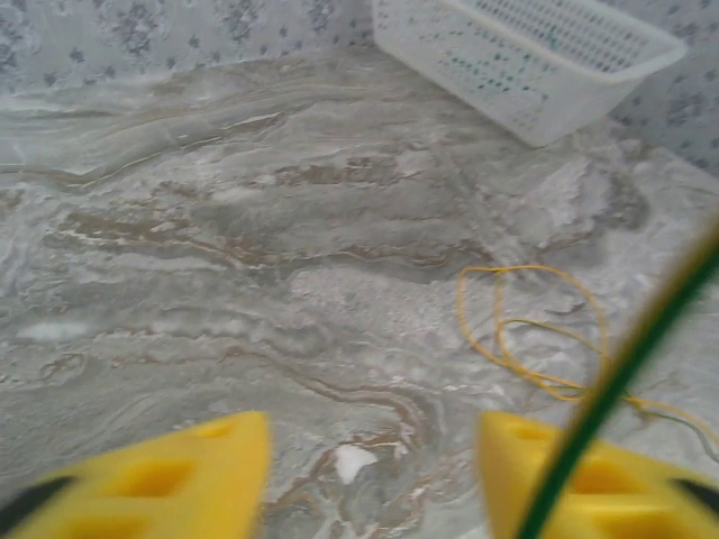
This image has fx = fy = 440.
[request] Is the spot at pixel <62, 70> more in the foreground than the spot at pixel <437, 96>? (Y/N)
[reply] Y
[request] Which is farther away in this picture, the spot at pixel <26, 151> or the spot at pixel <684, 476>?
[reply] That would be the spot at pixel <26, 151>.
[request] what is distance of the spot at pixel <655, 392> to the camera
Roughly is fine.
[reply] Maybe 30 centimeters.
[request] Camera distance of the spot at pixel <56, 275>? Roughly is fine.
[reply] I'd estimate 27 centimeters.
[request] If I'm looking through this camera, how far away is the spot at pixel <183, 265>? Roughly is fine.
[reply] Somewhere near 29 centimeters.
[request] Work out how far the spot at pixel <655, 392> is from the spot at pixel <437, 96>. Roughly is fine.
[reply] 39 centimeters or so.
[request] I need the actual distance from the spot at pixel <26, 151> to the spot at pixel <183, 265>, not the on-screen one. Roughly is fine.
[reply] Just about 17 centimeters.
